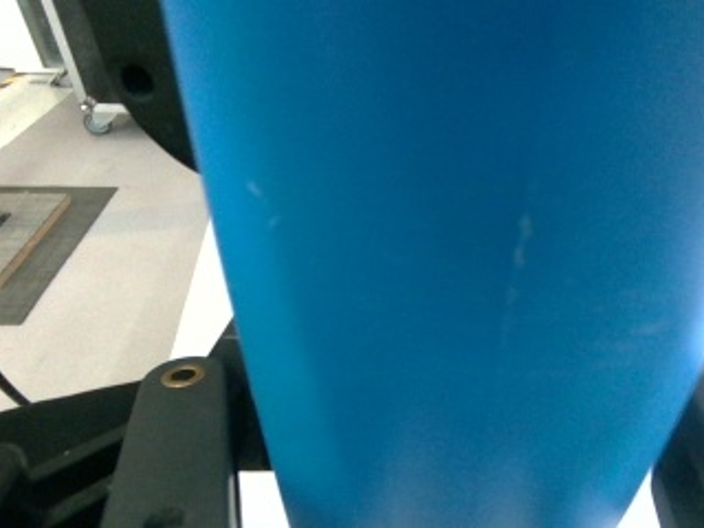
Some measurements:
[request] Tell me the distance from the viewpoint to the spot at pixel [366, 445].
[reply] It's 5.8 centimetres away.
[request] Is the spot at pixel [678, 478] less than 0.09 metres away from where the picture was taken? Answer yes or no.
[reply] Yes
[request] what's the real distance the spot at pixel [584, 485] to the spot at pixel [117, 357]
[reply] Best guess: 116.5 centimetres.
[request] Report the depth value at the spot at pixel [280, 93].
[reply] Its depth is about 3.7 centimetres.
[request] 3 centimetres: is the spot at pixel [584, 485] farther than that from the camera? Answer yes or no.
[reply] Yes
